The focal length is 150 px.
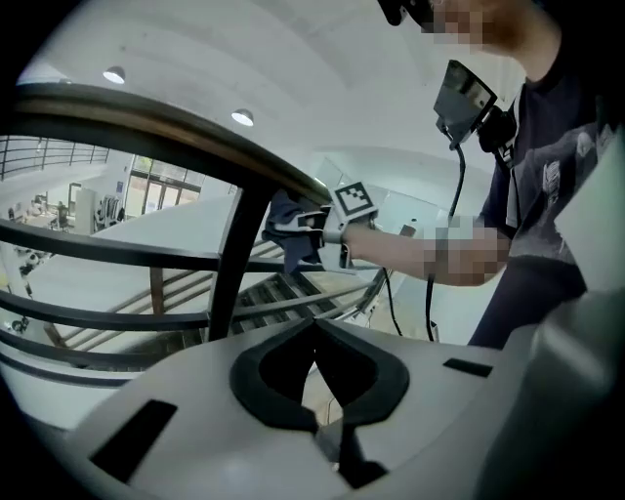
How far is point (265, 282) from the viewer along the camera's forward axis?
2148 mm

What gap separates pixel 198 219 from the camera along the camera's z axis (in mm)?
1331

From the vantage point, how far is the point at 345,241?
24.5 centimetres

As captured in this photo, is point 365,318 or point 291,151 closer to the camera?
point 365,318

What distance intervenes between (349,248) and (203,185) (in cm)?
723.0

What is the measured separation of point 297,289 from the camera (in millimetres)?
2046

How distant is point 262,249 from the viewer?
200.2 centimetres

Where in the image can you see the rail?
(176, 132)

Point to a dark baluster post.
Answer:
(229,263)

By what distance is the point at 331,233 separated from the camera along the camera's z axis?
0.24 m

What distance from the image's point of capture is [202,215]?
4.407 feet

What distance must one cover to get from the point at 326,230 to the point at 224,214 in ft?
5.45

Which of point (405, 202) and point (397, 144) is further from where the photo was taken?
point (405, 202)

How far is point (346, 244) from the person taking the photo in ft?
0.81

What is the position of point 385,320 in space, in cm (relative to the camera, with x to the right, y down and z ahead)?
(110.2, 110.5, 199.0)

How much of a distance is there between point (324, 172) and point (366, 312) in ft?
10.65

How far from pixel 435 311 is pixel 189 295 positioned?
436.9 centimetres

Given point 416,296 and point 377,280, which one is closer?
point 377,280

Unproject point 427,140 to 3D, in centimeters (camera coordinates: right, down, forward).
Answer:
(124.3, -118.2, 114.7)
